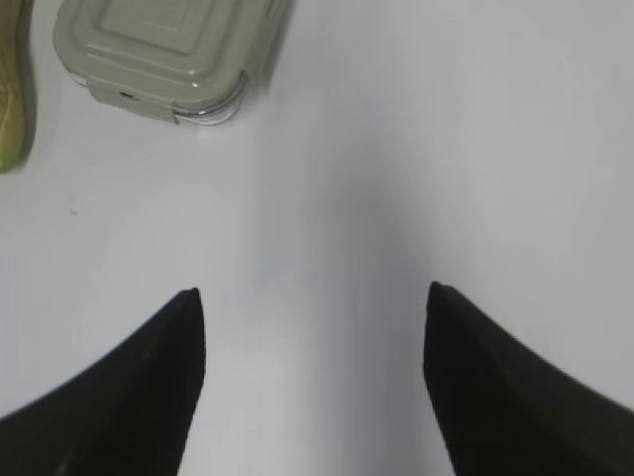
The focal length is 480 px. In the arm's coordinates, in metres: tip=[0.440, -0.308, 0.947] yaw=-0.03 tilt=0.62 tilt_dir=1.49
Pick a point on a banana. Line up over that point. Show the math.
Banana: pixel (12, 106)
Going straight down, the gripper lands at: (300, 317)
Error right in the image ~ -0.168 m
Error up in the image ~ 0.123 m
Image right, in the arm's axes = (cos(yaw), sin(yaw)) = (cos(-0.03), sin(-0.03)) = (1.000, -0.030)
Image up, in the arm's axes = (-sin(yaw), cos(yaw)) = (0.030, 1.000)
Move = error right * image right + error up * image up = -0.168 * (1.000, -0.030) + 0.123 * (0.030, 1.000) = (-0.164, 0.128) m
New position = tip + move = (0.440, -0.308) + (-0.164, 0.128) = (0.276, -0.180) m
Distance to move = sqrt((-0.164)**2 + 0.128**2) = 0.208 m
Lined up before moving (within 0.02 m)? 0.208 >= 0.02, so no
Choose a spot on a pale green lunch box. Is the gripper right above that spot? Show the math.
Pale green lunch box: pixel (168, 59)
Going straight down, the gripper lands at: (300, 317)
Error right in the image ~ -0.070 m
Error up in the image ~ 0.135 m
Image right, in the arm's axes = (cos(yaw), sin(yaw)) = (cos(-0.03), sin(-0.03)) = (1.000, -0.030)
Image up, in the arm's axes = (-sin(yaw), cos(yaw)) = (0.030, 1.000)
Move = error right * image right + error up * image up = -0.070 * (1.000, -0.030) + 0.135 * (0.030, 1.000) = (-0.066, 0.137) m
New position = tip + move = (0.440, -0.308) + (-0.066, 0.137) = (0.374, -0.171) m
Distance to move = sqrt((-0.066)**2 + 0.137**2) = 0.152 m
Lined up (within 0.02 m)? 0.152 >= 0.02, so no
